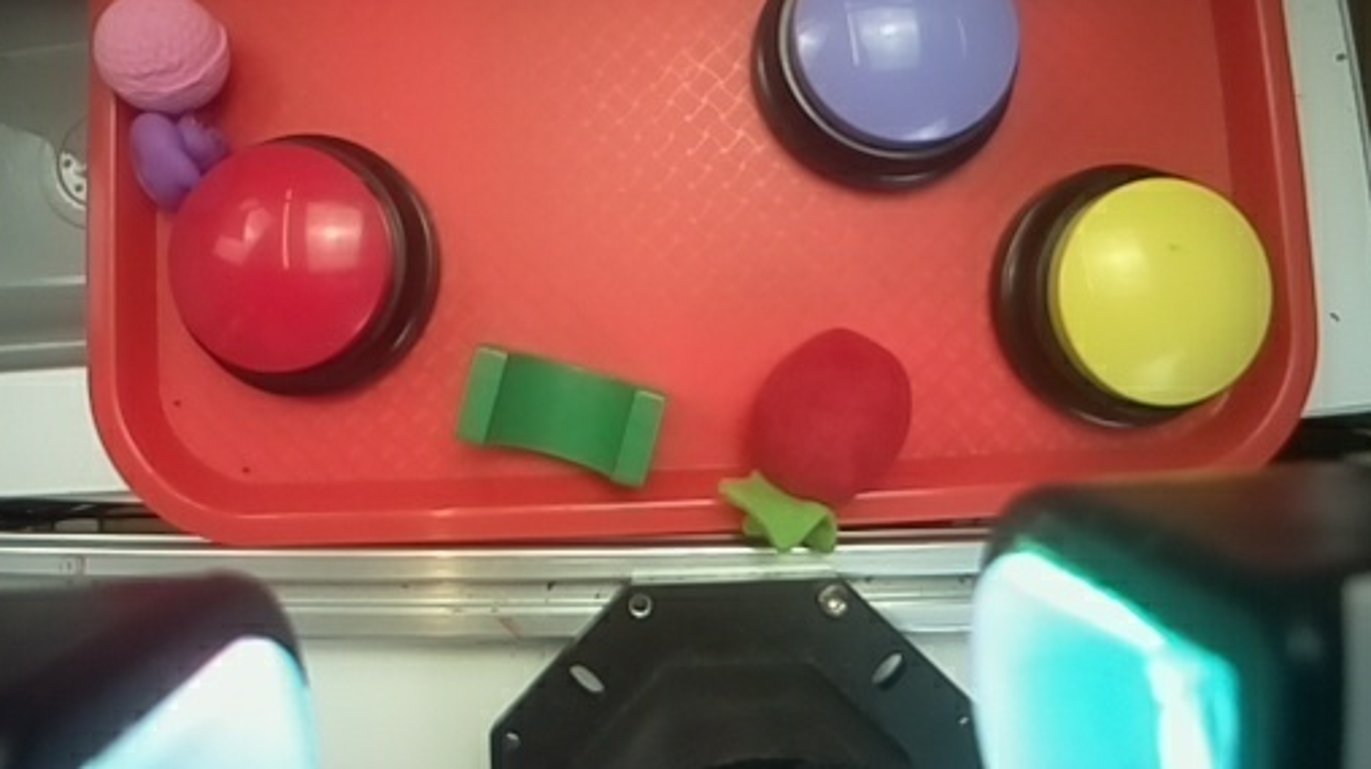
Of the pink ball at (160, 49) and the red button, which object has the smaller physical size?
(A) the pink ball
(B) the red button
A
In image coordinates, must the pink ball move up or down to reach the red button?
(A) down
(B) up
A
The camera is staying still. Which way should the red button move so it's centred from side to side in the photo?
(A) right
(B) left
A
